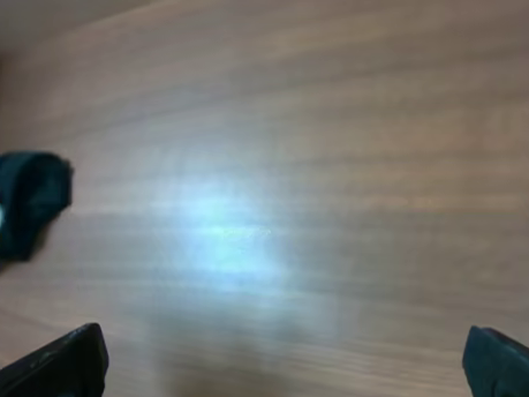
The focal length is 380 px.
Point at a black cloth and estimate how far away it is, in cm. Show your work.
Location: (29, 174)
Opposite edges: (12, 152), (16, 258)
Apparent size = √((16 − 12)² + (258 − 152)²) = 106 px
Real size ≈ 15.6 cm
Depth = focal length × real size ÷ apparent size = 380 × 15.6 ÷ 106 = 55.9 cm
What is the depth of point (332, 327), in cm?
33.2
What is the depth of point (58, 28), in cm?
73.2
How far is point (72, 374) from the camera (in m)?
0.079
